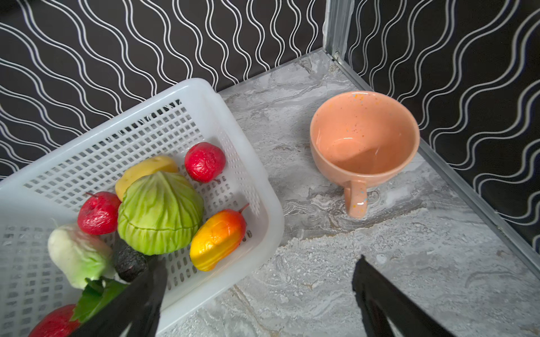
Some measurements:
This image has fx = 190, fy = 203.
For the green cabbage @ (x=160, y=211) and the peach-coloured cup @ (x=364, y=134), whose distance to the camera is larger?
The peach-coloured cup
